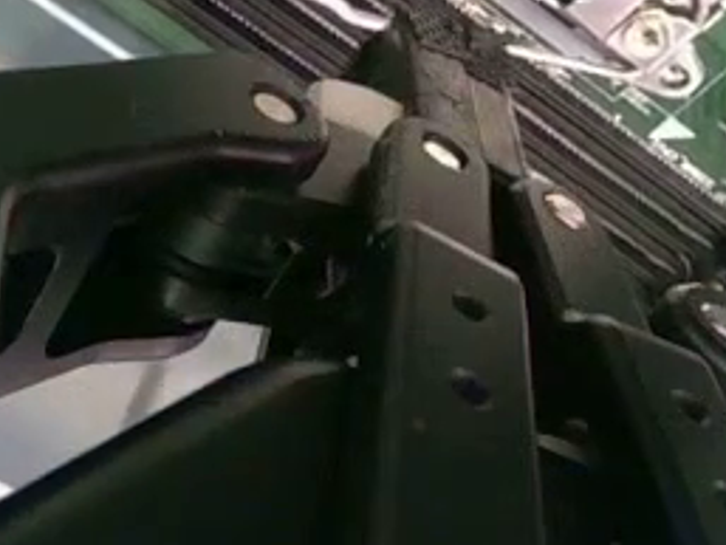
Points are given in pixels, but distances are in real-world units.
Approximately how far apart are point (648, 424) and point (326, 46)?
142 millimetres

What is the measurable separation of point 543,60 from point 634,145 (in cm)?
2.6

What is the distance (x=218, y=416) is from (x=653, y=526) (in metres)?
0.033

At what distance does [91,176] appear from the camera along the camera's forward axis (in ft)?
0.295

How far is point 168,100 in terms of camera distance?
0.101 meters

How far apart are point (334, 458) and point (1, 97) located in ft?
0.131

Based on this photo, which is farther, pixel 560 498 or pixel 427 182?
pixel 427 182

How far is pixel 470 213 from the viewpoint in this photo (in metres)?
0.113

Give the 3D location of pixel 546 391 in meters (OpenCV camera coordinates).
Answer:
(0.017, 0.011, 0.107)

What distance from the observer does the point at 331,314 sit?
10.3cm

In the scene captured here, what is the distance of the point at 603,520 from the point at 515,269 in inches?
1.39

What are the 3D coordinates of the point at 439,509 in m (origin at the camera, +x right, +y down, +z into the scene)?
(0.005, 0.014, 0.071)

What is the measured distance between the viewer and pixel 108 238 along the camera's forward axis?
106 millimetres

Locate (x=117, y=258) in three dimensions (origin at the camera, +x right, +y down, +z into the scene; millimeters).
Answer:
(-23, -1, 107)

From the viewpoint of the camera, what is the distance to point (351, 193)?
11.6 cm

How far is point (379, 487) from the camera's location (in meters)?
0.071

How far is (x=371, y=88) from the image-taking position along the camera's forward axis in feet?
0.481

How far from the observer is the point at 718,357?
0.114 m
